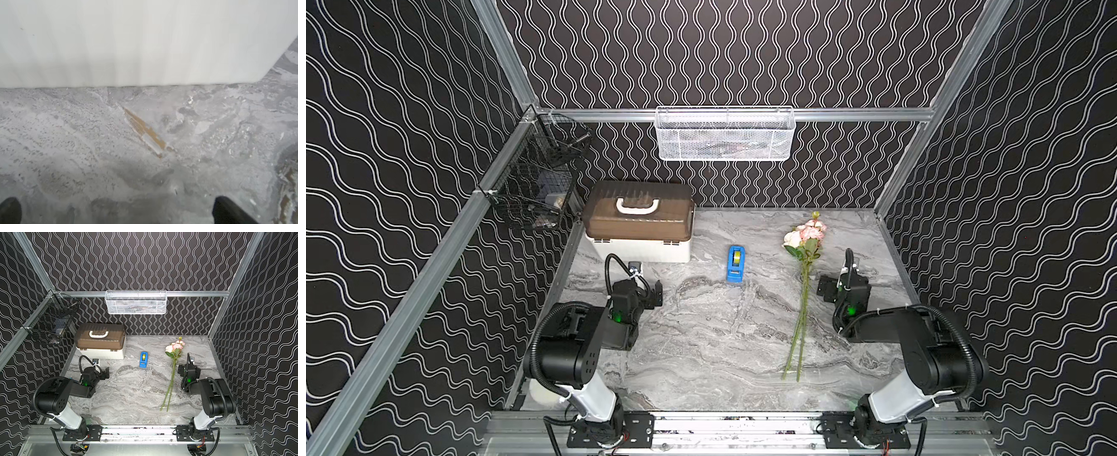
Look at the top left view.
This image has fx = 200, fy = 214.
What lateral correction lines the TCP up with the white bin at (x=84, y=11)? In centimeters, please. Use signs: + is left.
+2.1
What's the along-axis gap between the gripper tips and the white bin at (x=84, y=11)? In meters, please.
0.067
